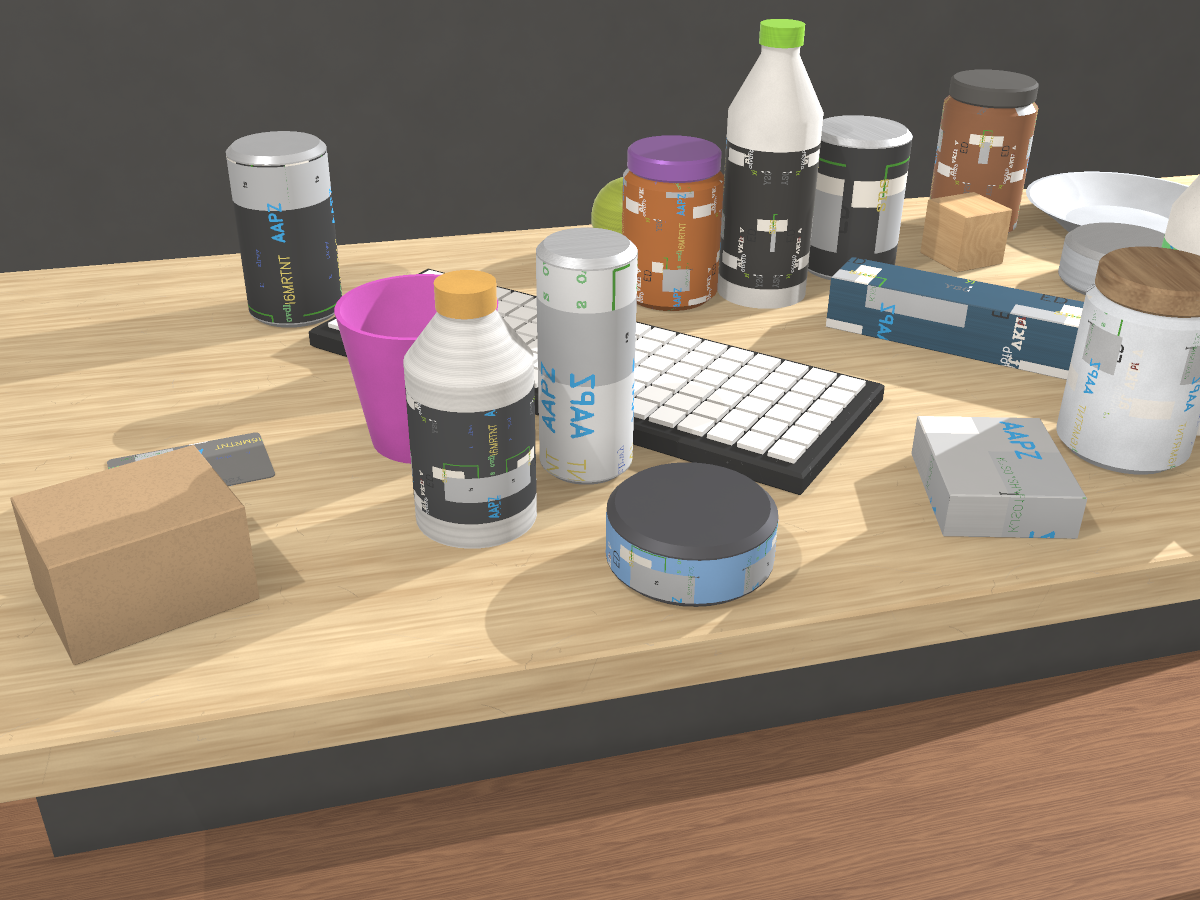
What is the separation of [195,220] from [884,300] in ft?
2.123

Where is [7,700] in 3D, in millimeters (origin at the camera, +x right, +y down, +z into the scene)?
(-256, 108, 535)

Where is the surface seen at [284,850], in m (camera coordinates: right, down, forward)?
(-0.377, 0.478, 1.476)

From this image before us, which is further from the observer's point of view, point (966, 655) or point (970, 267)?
point (966, 655)

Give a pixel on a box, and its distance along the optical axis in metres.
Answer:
(996, 478), 0.650 metres

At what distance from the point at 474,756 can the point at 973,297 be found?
0.966 metres

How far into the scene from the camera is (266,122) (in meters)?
1.110

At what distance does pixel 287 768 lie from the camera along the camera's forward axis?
4.877 ft

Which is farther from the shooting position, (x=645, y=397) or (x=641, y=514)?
(x=645, y=397)

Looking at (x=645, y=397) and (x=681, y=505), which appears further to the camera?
(x=645, y=397)

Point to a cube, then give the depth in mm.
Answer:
[965, 231], 947 mm

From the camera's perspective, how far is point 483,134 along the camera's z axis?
1.166 m

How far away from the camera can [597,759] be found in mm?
1610

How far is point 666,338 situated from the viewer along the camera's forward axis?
2.678 ft

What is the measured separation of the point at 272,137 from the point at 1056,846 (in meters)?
1.224

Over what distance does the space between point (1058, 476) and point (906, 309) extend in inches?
8.61

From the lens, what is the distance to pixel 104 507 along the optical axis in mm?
567

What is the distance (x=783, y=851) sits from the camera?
4.859 feet

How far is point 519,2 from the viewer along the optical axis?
43.87 inches
